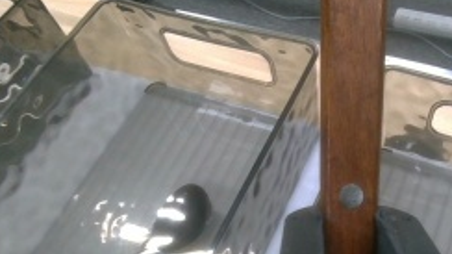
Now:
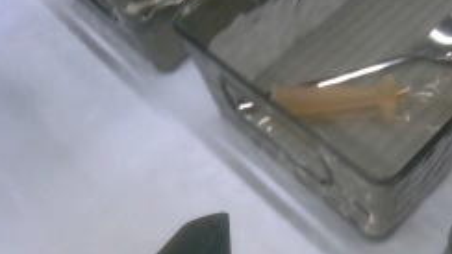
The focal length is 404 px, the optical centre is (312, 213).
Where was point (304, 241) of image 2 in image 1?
out of view
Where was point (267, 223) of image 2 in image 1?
out of view
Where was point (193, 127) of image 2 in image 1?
out of view
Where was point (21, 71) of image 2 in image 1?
out of view
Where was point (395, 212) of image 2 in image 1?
out of view
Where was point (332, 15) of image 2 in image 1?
[50, 226]
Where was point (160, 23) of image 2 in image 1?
out of view
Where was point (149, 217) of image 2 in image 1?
out of view
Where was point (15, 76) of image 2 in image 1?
out of view
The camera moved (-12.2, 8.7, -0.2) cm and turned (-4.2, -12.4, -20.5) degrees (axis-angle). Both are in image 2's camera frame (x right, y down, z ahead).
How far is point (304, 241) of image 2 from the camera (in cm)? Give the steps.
Same point in image 1: out of view, so can't triangulate
Depth by eye: about 23.7 cm
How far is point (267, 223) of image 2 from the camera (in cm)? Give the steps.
Same point in image 1: out of view, so can't triangulate
Depth by eye: about 24.4 cm
